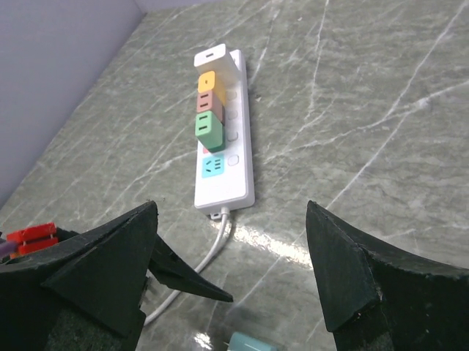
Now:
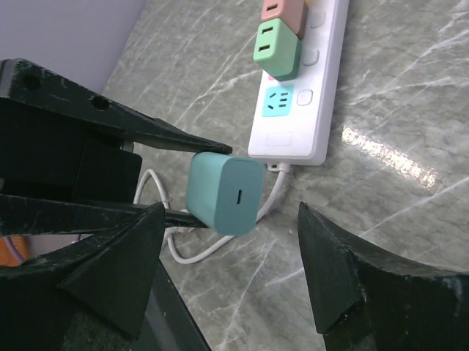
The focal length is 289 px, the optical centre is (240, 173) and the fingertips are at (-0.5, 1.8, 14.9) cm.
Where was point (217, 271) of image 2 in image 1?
[175, 322]
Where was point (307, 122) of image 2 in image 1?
[238, 175]
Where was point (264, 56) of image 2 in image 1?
[204, 132]
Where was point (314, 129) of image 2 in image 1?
[244, 178]
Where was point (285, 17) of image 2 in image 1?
[214, 110]
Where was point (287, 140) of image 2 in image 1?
[226, 189]
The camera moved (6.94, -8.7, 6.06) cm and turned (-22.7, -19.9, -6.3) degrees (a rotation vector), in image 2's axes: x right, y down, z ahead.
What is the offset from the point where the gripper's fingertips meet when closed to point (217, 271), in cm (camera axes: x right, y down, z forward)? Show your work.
Match in image 1: (175, 322)
Lens distortion: small
Without the rotation = (175, 322) rotated by (22.7, 19.9, 6.3) degrees = (271, 192)
Disparity in y = 192 − 271 = -79 px
Pixels from centre = 192 − 173 = 19 px
Depth = (focal length × move down − pixels from centre × move ahead) / disparity = (289 × (-8.7) − 19 × 6.06) / (-79) = (-2514.3 − 115.14) / (-79) = -2629.44 / (-79) = 33.3 cm
Right of the camera = (x − centre x) × depth / focal length = (217 − 240) × 33.3 / 289 = -2.7 cm
Down from the camera = (y − centre y) × depth / focal length = (271 − 173) × 33.3 / 289 = 11.3 cm
Offset = (right, down, depth) − fingertips = (-2.7, 11.3, 33.3) − (-0.5, 1.8, 14.9) = (-2.2, 9.5, 18.4) cm
Would closing now pinch that exact spot? no
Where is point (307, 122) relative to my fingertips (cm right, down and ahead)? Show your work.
Match in image 1: (238, 175)
Lens distortion: small
Without the rotation = (238, 175) rotated by (22.7, 19.9, 6.3) degrees = (355, 55)
Disparity in y = 55 − 122 = -67 px
Pixels from centre = 55 − 173 = -118 px
Depth = (focal length × move down − pixels from centre × move ahead) / disparity = (289 × (-8.7) − (-118) × 6.06) / (-67) = (-2514.3 − (-715.08)) / (-67) = -1799.22 / (-67) = 26.9 cm
Right of the camera = (x − centre x) × depth / focal length = (307 − 240) × 26.9 / 289 = 6.2 cm
Down from the camera = (y − centre y) × depth / focal length = (122 − 173) × 26.9 / 289 = -4.7 cm
Offset = (right, down, depth) − fingertips = (6.2, -4.7, 26.9) − (-0.5, 1.8, 14.9) = (6.7, -6.5, 12.0) cm
Would closing now pinch that exact spot? no
